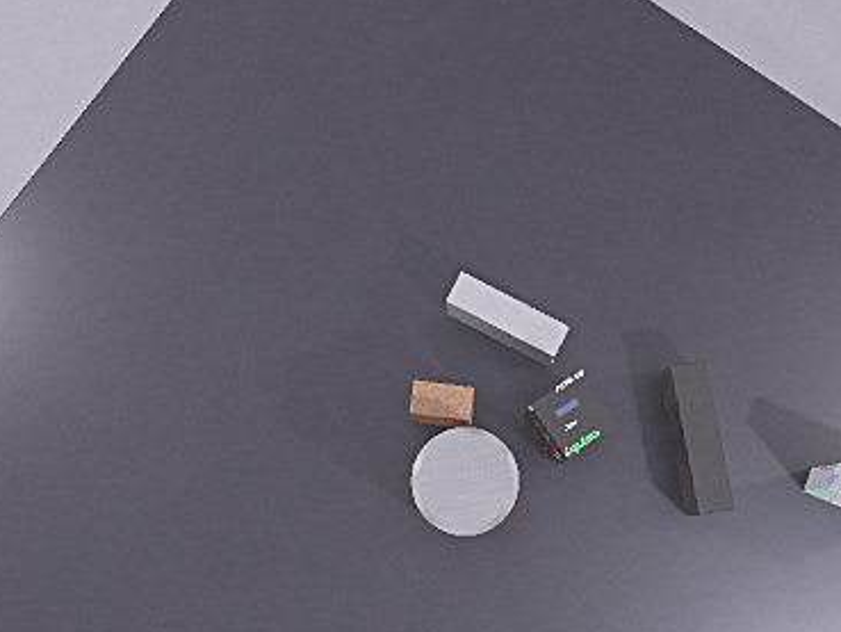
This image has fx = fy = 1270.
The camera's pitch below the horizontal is 80°.
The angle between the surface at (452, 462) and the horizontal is 0°.
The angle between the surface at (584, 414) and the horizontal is 0°.
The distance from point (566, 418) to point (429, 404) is 9 cm.
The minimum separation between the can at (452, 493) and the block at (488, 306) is 7 cm.
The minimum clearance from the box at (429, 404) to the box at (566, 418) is 4 cm.
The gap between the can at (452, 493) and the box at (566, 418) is 3 cm.
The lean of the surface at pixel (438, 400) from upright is 90°.
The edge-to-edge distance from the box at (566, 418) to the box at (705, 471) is 5 cm.
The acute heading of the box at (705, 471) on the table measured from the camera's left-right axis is 81°.
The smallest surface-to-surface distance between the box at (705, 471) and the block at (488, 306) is 7 cm.
